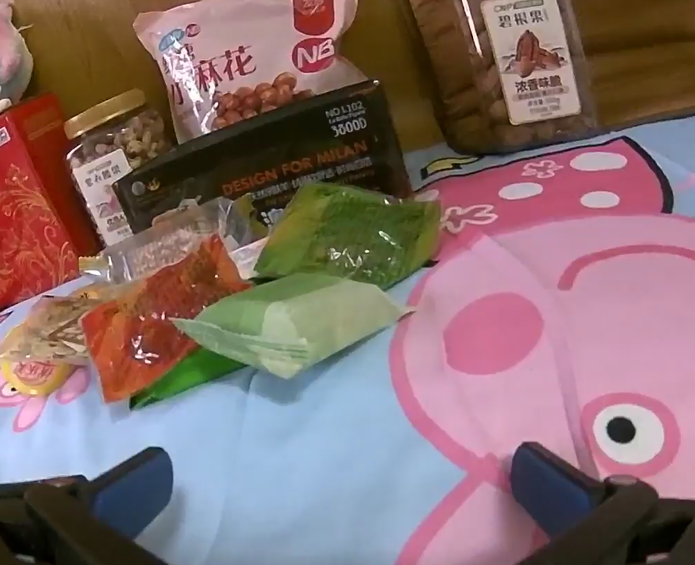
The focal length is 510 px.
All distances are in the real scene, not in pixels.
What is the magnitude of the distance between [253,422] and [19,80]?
49.7 centimetres

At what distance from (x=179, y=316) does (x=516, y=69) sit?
11.36 inches

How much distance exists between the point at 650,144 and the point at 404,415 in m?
0.283

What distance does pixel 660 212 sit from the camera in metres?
0.233

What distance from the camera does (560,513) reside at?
96 mm

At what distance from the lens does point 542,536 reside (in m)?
0.119

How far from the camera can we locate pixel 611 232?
0.762 ft

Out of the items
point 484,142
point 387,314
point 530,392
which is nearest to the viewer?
point 530,392

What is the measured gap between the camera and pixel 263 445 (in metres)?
0.183

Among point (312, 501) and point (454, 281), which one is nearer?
point (312, 501)

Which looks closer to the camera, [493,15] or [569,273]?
[569,273]

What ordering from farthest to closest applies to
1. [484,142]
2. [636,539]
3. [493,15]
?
1. [484,142]
2. [493,15]
3. [636,539]

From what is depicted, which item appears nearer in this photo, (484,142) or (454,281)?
(454,281)

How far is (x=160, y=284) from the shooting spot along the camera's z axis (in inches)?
10.00

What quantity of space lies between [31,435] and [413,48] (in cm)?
47.4

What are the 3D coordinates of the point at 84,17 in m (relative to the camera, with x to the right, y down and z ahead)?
(-0.293, -0.308, 0.477)

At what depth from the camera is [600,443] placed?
13.7 cm

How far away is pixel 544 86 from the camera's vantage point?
34.6 centimetres

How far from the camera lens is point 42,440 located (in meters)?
0.228

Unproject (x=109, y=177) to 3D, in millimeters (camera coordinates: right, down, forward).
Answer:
(-221, -102, 441)

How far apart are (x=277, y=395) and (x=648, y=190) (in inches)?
9.08

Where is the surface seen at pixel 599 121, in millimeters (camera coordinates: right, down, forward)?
(197, -129, 359)

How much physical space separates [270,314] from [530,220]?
0.158m
